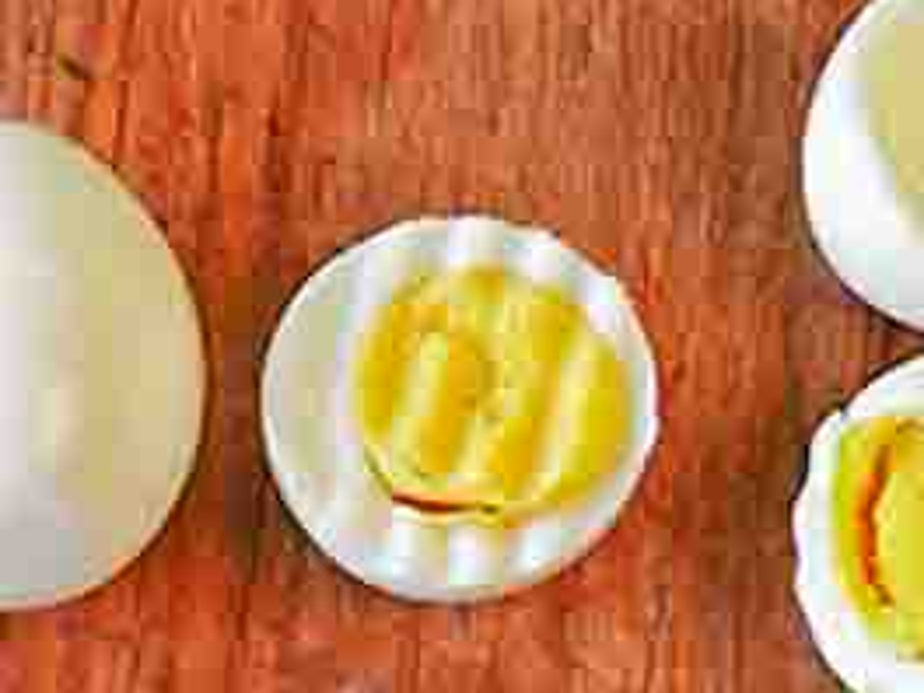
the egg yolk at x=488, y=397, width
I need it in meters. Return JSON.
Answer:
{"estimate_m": 0.030}
